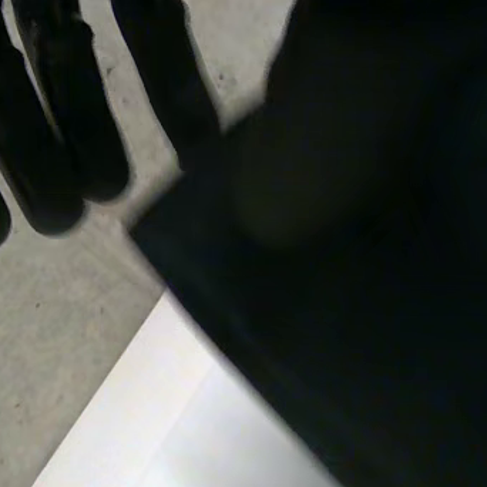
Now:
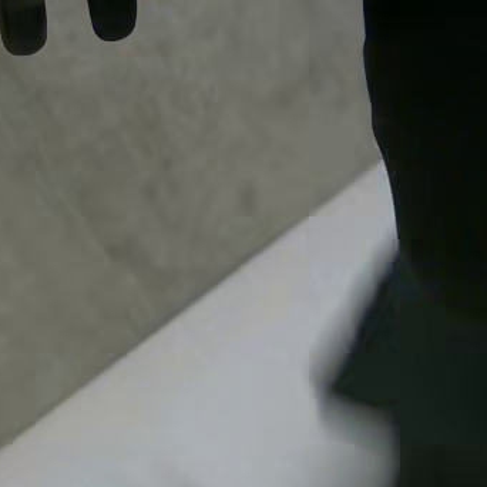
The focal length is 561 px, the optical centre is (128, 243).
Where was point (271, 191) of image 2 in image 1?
[251, 65]
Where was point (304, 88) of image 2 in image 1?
out of view
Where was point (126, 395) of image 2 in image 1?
[154, 376]
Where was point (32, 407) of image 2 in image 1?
[44, 432]
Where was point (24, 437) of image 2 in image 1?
[46, 474]
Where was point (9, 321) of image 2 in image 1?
out of view
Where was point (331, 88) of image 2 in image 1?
out of view
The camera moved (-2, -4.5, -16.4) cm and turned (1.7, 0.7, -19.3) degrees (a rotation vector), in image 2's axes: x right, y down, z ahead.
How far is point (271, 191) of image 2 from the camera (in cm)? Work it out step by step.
In image 1: (251, 65)
Lens distortion: small
With the camera's turn undone = (251, 65) rotated by (-1.7, -0.7, 19.3) degrees = (292, 132)
Disparity in y = 132 - 191 = -59 px
Pixels from centre = 132 - 243 = -111 px
Depth = (focal length · move down - pixels from centre · move ahead) / disparity = (561 · (-4.5) - (-111) · (-16.4)) / (-59) = (-2524.5 - 1820.4) / (-59) = -4344.9 / (-59) = 73.6 cm
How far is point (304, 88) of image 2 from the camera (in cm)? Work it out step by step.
In image 1: out of view, so can't triangulate
Depth ≈ 76.1 cm
